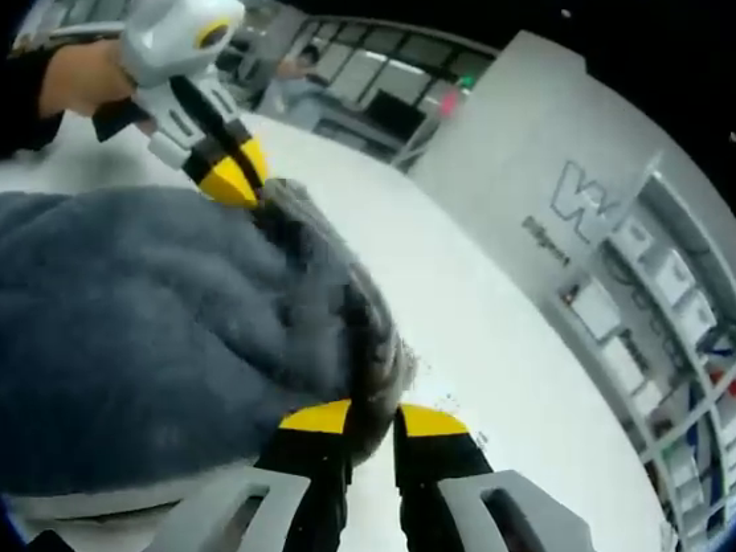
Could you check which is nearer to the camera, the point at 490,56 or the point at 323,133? point at 323,133
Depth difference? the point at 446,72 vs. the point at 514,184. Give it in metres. 0.71
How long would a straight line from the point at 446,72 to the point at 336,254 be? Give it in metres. 3.94
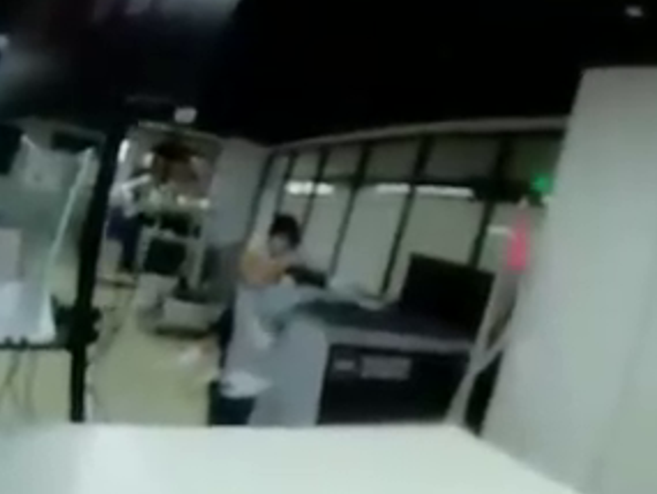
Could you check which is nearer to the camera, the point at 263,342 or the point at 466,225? point at 263,342
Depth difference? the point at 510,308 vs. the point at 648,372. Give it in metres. 0.55
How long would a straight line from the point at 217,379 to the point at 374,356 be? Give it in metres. 0.87
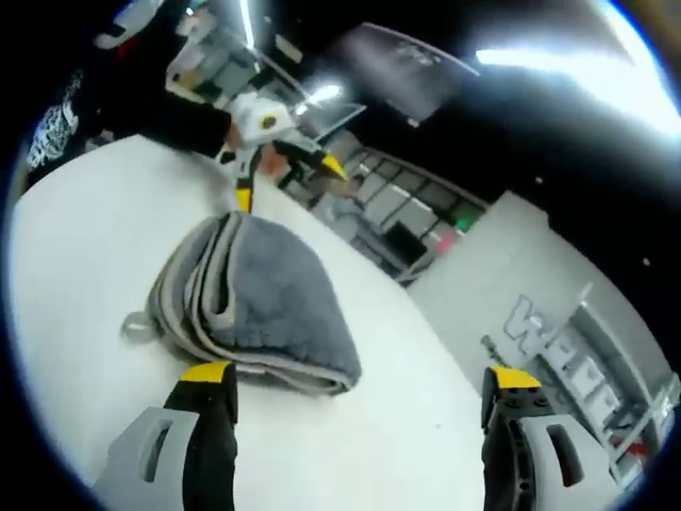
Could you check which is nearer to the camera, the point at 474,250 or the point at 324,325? point at 324,325
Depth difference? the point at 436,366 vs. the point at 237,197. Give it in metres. 0.31
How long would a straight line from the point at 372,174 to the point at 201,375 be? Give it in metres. 6.02
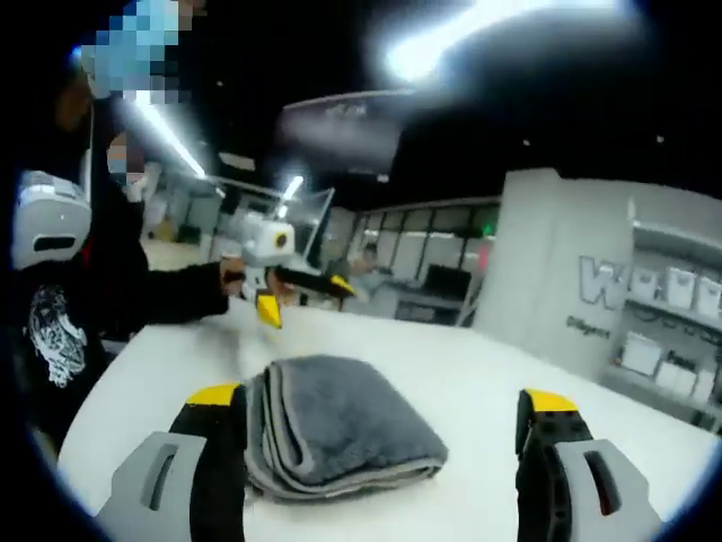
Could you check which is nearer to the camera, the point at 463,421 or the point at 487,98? point at 463,421
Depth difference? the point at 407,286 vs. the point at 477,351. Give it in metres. 1.97
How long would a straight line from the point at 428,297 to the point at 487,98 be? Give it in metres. 2.20
